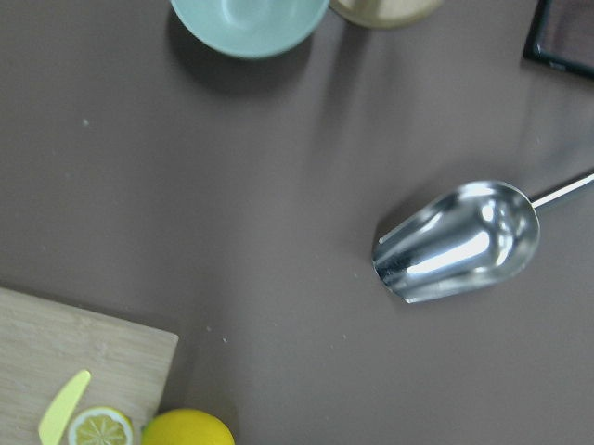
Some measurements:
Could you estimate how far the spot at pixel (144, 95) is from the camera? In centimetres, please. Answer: ~39.6 centimetres
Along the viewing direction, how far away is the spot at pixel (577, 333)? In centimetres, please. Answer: ~43.6 centimetres
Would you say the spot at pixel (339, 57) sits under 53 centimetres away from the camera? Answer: yes
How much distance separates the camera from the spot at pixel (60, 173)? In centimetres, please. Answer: ~39.7 centimetres
